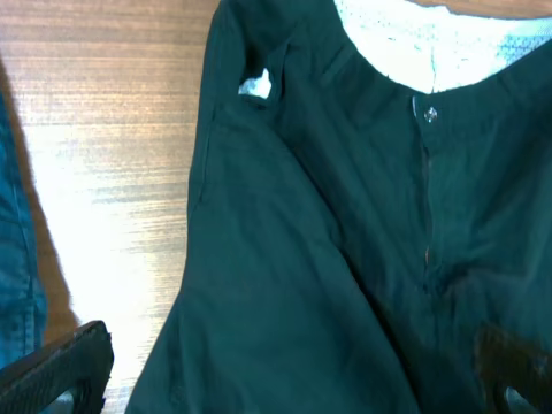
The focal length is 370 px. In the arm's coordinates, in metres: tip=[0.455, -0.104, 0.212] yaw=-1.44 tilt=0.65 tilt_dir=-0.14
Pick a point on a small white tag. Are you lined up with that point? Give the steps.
Small white tag: at (254, 86)
Going straight down, the gripper lands at: (240, 292)
Offset right in the image ≈ 0.005 m
Offset up in the image ≈ 0.172 m
Image right, in the arm's axes = (cos(yaw), sin(yaw)) = (cos(-1.44), sin(-1.44)) = (0.130, -0.991)
Image up, in the arm's axes = (-sin(yaw), cos(yaw)) = (0.991, 0.130)
Move = offset right × image right + offset up × image up = 0.005 × (0.130, -0.991) + 0.172 × (0.991, 0.130) = (0.171, 0.017) m
Target = tip + move = (0.455, -0.104) + (0.171, 0.017) = (0.626, -0.087) m
Distance to move = √(0.171² + 0.017²) = 0.172 m
Lined up (within 0.02 m)? 0.172 ≥ 0.02, so no
